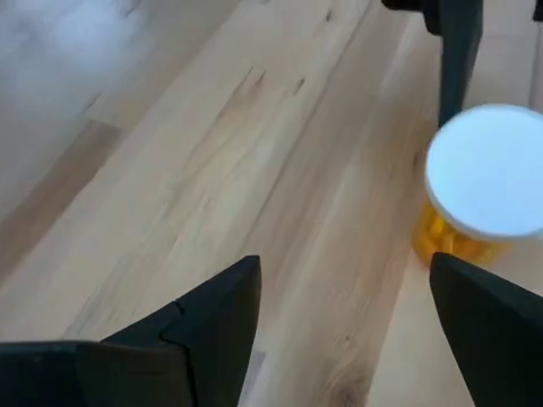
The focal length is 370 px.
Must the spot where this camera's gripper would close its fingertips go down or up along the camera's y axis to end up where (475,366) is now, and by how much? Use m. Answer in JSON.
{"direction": "down", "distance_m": 0.017}

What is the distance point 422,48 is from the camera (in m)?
0.244

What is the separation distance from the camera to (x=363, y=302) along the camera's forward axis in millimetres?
160

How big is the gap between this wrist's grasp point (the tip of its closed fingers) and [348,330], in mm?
60

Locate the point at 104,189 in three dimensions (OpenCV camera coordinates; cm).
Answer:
(-9.1, -0.8, 21.2)

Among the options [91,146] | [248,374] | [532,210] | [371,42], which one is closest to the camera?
[532,210]

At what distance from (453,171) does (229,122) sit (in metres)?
0.147

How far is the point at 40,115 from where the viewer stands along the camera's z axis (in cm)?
25.1

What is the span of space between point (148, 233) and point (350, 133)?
0.404 feet

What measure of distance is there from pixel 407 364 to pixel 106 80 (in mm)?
253

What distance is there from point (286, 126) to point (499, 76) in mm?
143

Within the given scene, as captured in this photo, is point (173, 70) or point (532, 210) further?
point (173, 70)

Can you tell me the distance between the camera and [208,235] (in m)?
0.189

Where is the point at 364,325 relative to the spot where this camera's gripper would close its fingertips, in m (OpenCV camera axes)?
(0.019, 0.033, 0.048)

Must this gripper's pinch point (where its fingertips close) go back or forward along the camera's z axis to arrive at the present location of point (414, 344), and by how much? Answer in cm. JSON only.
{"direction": "forward", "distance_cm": 4.1}

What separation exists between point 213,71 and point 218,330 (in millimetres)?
216

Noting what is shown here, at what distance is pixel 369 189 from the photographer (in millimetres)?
191

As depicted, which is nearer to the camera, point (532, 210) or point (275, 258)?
point (532, 210)

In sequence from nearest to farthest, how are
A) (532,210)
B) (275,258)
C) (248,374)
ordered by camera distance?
1. (532,210)
2. (248,374)
3. (275,258)

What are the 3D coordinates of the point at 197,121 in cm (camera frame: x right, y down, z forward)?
(-4.5, -5.0, 23.1)

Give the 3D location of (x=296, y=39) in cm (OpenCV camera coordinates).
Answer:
(1.9, -11.8, 26.3)

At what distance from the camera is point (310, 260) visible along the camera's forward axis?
174 mm

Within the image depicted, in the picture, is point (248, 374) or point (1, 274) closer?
point (248, 374)

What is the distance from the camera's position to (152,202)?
0.668 feet

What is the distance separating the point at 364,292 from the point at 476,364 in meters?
0.086

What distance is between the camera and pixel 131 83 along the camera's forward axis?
0.843 ft

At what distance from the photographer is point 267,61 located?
0.253 m
